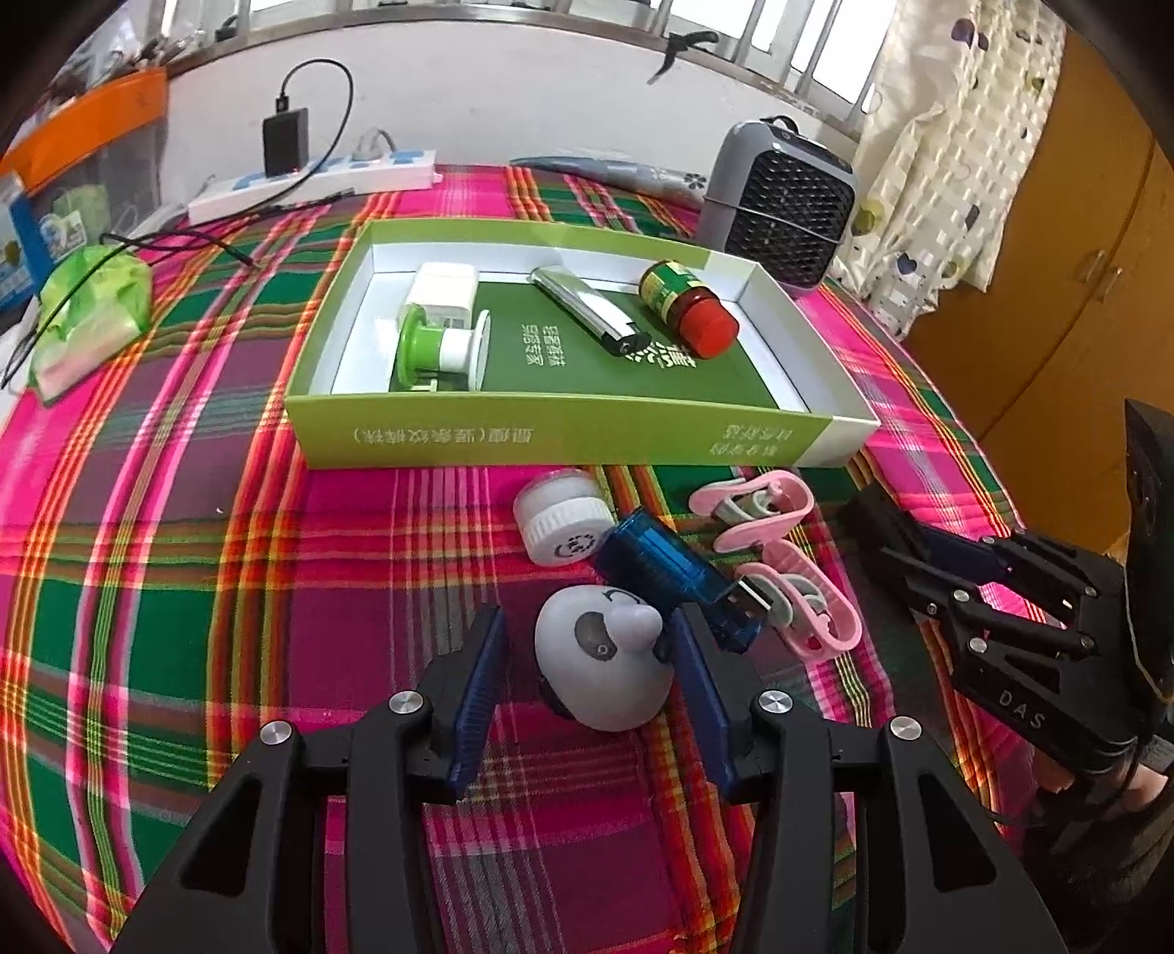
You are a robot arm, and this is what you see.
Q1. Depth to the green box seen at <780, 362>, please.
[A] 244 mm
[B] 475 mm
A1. A

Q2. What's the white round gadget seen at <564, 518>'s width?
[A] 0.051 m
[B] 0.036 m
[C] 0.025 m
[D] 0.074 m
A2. C

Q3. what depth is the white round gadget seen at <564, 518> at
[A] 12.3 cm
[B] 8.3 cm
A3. A

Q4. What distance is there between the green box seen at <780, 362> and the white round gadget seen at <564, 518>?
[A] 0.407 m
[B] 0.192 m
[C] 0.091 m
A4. B

